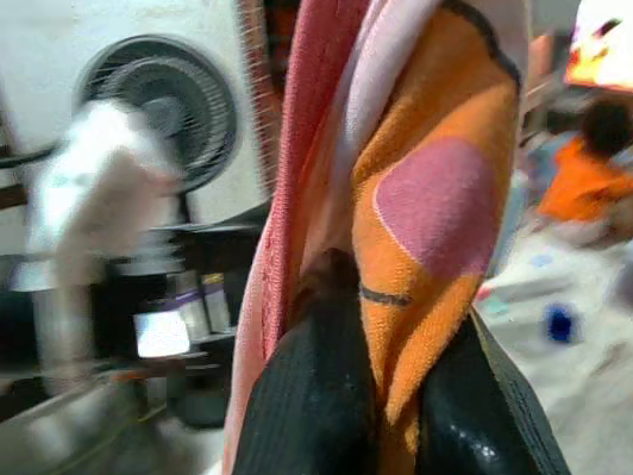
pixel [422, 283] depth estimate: 6.1 cm.
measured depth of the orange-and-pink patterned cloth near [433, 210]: 6.3 cm.
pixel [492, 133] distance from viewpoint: 6.5 cm.
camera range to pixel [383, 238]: 6.5 cm.
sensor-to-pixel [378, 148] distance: 6.8 cm.
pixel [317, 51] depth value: 6.9 cm.
